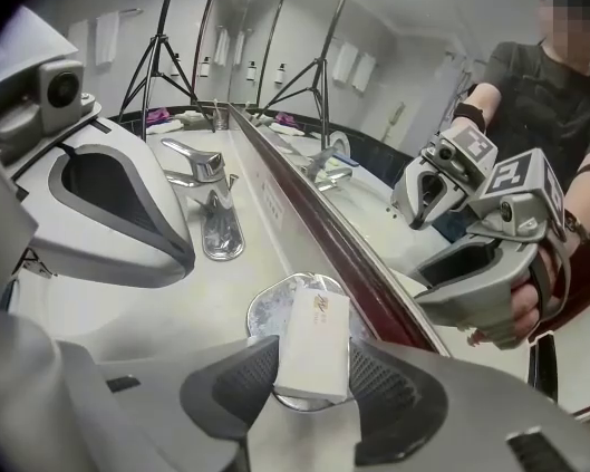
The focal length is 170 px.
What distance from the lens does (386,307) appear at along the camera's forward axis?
0.321 ft

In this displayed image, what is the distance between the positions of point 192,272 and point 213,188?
14.9 cm

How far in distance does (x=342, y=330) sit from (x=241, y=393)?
0.073 metres

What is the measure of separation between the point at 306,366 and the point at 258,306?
0.059 metres

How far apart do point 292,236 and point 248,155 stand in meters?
0.315

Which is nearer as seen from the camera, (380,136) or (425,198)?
(425,198)

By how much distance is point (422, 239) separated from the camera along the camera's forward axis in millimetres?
426

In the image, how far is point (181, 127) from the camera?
2.620ft

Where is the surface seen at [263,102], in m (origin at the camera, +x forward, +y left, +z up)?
(1.211, 0.284, 1.108)

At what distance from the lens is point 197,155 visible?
10.14 inches

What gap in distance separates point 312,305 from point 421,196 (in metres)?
0.194

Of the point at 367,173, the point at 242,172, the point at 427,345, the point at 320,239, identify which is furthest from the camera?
the point at 367,173

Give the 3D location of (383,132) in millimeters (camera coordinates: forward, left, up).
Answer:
(1451, -871, 1098)

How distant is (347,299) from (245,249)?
0.202 meters

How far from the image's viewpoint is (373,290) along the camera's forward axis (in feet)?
0.356

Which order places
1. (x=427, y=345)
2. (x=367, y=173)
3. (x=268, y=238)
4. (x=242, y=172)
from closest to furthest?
(x=427, y=345) < (x=268, y=238) < (x=242, y=172) < (x=367, y=173)

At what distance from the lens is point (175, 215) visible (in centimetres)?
8.5

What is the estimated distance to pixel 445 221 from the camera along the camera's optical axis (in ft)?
1.525

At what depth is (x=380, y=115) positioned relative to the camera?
1.406 meters

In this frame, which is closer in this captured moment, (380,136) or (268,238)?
(268,238)

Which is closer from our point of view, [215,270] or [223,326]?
[223,326]

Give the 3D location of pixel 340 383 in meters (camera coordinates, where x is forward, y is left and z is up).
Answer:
(0.077, -0.025, -0.090)

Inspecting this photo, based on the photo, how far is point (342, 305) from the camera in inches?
4.51
